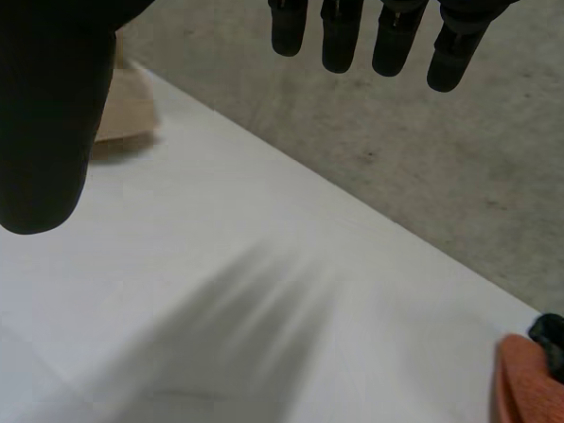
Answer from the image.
Query: What's the camera depth reading for the orange cloth near (530,386)?
Result: Roughly 29.3 centimetres.
Query: From this vantage point, how far off is the point at (167,131)?
Result: That's 51.2 centimetres.
Query: Which is the far one, the point at (218,317) or the point at (431,182)?
Result: I'd go with the point at (431,182).
